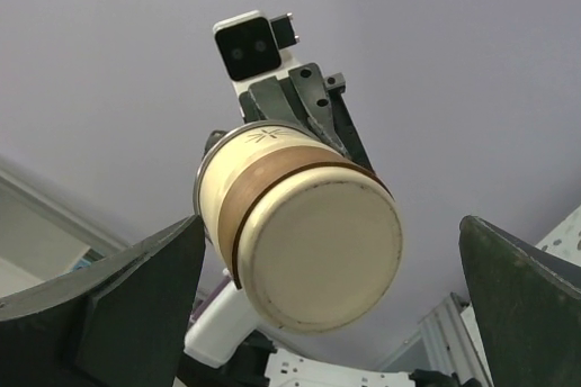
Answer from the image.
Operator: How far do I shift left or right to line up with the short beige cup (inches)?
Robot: 0.4 in left.
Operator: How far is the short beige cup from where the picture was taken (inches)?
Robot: 5.9 in.
